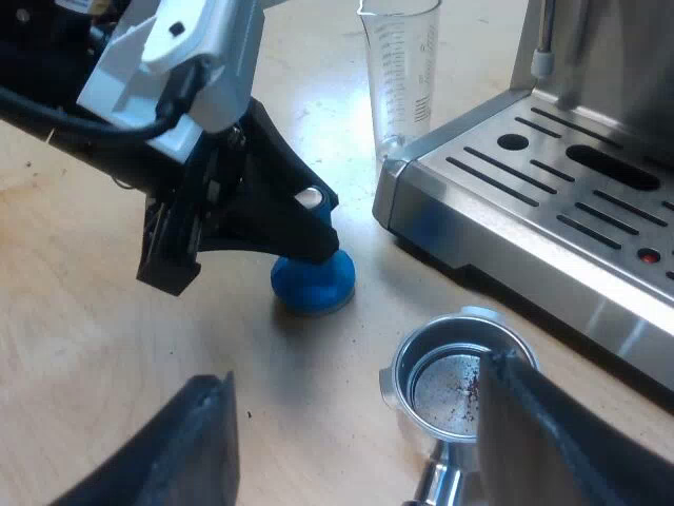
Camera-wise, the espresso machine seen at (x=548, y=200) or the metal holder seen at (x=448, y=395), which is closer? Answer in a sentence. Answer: Between the espresso machine seen at (x=548, y=200) and the metal holder seen at (x=448, y=395), the one more in the foreground is the metal holder.
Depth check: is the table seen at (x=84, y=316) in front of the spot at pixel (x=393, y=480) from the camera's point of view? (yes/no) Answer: no
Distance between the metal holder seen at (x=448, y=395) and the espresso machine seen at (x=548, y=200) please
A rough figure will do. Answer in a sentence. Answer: The metal holder seen at (x=448, y=395) and the espresso machine seen at (x=548, y=200) sit about 0.13 m from each other.
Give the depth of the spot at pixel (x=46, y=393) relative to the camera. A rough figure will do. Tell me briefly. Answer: The depth of the spot at pixel (x=46, y=393) is 0.35 m.
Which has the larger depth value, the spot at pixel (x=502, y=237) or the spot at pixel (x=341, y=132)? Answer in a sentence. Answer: From the camera's viewpoint, the farther of the spot at pixel (x=502, y=237) and the spot at pixel (x=341, y=132) is the spot at pixel (x=341, y=132).
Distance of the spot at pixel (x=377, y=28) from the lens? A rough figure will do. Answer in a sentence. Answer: The spot at pixel (x=377, y=28) appears at a camera distance of 0.41 m.
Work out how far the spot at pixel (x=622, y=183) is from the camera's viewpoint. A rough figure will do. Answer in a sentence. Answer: The camera sees the spot at pixel (x=622, y=183) at a depth of 0.36 m.
